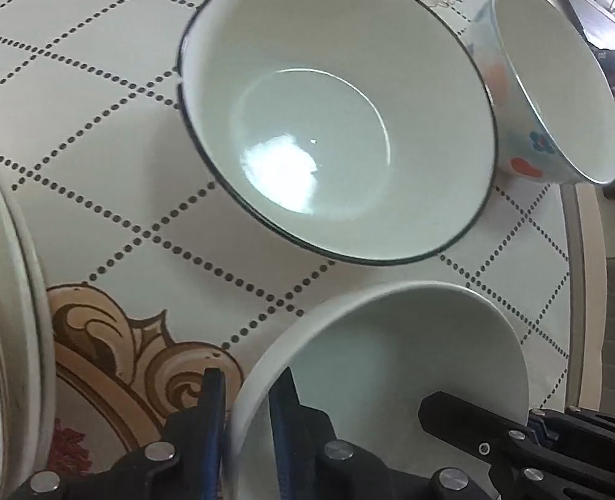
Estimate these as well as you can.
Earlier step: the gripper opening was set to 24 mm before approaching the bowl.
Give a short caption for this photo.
Robot gripper at a bowl on a patterned table
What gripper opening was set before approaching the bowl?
The gripper opening was set to 24 mm.
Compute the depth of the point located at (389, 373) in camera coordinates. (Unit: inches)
It's 5.9 inches away.
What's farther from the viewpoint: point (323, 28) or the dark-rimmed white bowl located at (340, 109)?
It would be the dark-rimmed white bowl located at (340, 109).
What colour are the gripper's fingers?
The gripper's fingers are black.
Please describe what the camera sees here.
Several white bowls or similar dishes sit on a table with a patterned cloth of dotted diagonal lines and brown scrollwork. One has a dark rim, and another at the upper right has small colourful decorations on its outside. Black gripper fingers reach in along the bottom of the view, around the rim of the nearest dish.
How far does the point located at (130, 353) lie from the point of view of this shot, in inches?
It's roughly 5.3 inches from the lens.
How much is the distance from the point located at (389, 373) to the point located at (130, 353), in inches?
Close to 4.2 inches.
